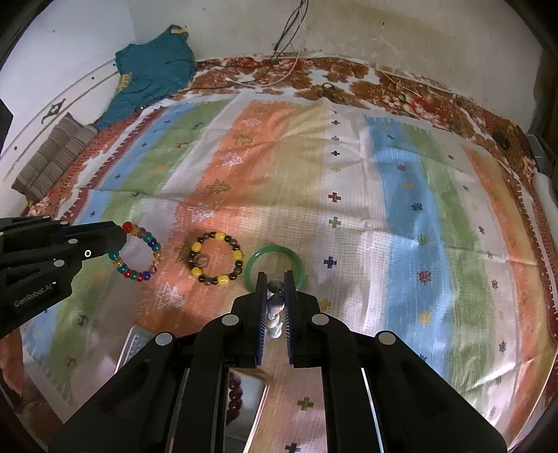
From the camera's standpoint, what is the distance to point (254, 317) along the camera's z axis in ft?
0.270

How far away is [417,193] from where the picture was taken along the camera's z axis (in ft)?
1.057

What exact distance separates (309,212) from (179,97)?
678 mm

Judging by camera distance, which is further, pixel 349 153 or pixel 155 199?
pixel 349 153

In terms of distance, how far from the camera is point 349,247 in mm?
269

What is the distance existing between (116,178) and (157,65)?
0.650 meters

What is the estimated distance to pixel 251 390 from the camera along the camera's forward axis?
0.579 feet

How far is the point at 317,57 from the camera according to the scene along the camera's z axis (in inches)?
25.47

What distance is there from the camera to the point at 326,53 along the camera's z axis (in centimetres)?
64.3

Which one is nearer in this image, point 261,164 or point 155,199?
point 155,199

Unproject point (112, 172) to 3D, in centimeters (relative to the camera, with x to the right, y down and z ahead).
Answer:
(-40.4, -13.5, 39.2)

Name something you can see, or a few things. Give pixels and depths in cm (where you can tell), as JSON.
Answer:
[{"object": "striped cloth", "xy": [401, 209], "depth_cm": 30.5}, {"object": "yellow-and-dark bead bracelet", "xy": [216, 258]}, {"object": "green bangle", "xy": [275, 250]}, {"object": "multicoloured bead bracelet", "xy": [140, 254]}]

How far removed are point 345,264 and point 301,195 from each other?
125 millimetres

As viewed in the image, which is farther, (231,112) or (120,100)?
(120,100)

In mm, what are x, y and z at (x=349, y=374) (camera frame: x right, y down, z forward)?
(21, 44, 51)

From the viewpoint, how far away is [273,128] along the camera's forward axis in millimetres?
437

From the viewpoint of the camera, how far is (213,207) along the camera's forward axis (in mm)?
307

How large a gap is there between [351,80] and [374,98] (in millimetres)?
118
